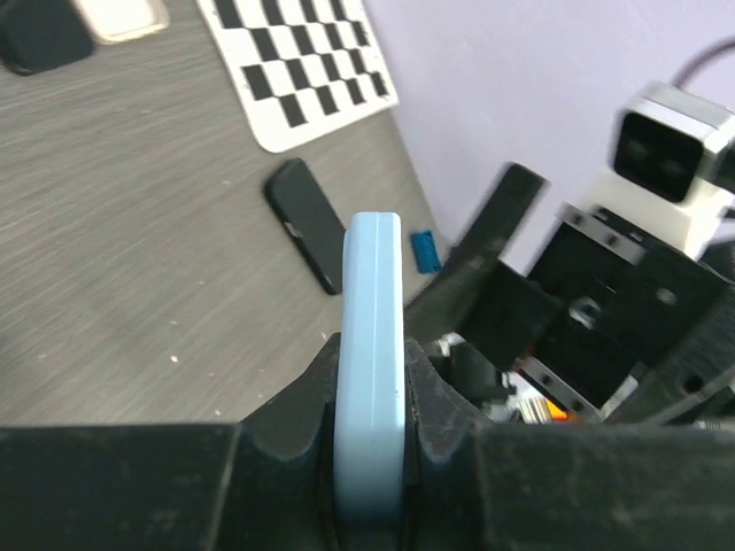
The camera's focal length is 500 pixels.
1. Which is more close to camera, the surface at x=539, y=239 or the surface at x=280, y=412?
The surface at x=280, y=412.
2. Going by depth from the camera, is the surface at x=312, y=214 the nearer one relative to the surface at x=165, y=282? (yes/no)
No.
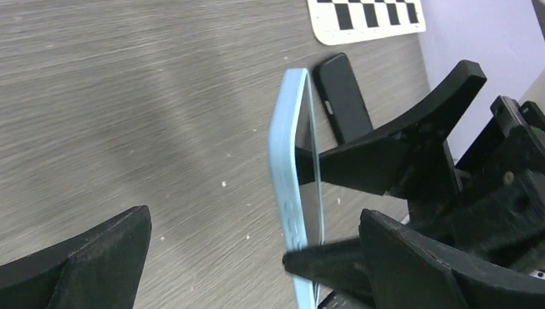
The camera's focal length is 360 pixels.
3. Which is more close to camera, the surface at x=481, y=304 or the surface at x=118, y=124?
The surface at x=481, y=304.
4. Going by depth from the camera, is the surface at x=379, y=224 the nearer one relative to the surface at x=399, y=216? (yes/no)
Yes.
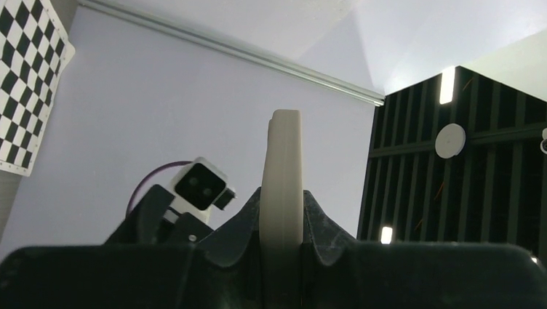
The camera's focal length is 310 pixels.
5. Going by depth from the camera, is the surface at x=37, y=7 the nearer one relative to the surface at x=115, y=54? (yes/no)
Yes.
